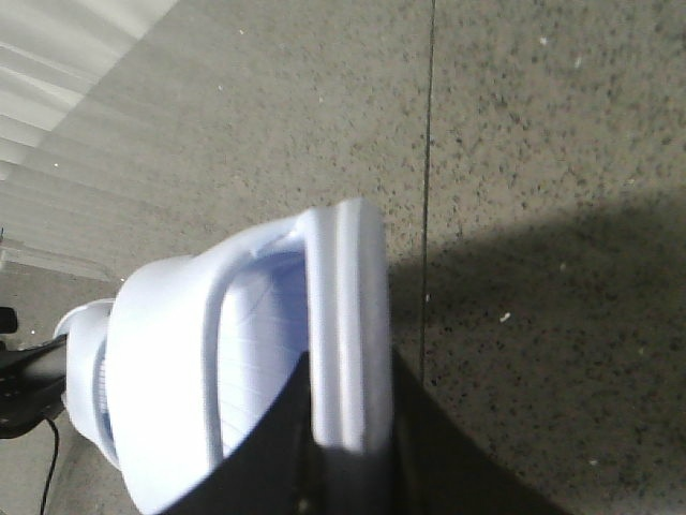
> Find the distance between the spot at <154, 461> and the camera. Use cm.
approximately 13 cm
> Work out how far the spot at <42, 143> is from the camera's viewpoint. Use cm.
approximately 104 cm
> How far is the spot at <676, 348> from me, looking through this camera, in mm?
approximately 173 mm
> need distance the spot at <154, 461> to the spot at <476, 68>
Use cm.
approximately 23 cm
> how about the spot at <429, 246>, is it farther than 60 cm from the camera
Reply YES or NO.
NO
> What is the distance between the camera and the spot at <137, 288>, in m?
approximately 0.16 m
